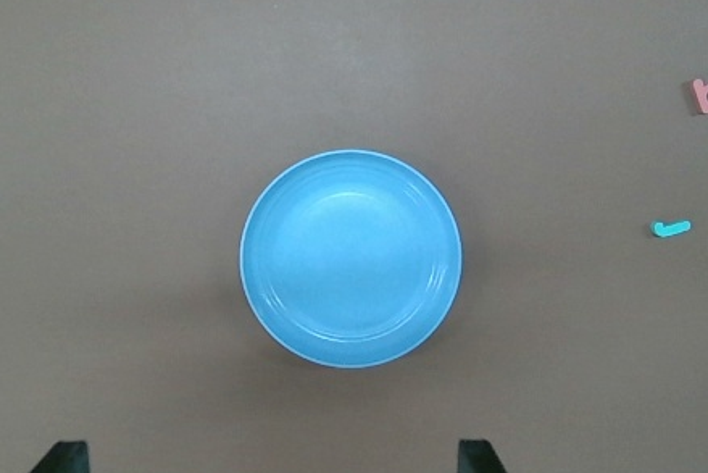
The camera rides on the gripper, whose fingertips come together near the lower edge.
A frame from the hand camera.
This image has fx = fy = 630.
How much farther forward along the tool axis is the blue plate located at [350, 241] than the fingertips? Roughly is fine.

Approximately 0.41 m

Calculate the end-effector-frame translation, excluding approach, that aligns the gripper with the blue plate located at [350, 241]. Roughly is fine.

0.04 m right; 0.00 m up

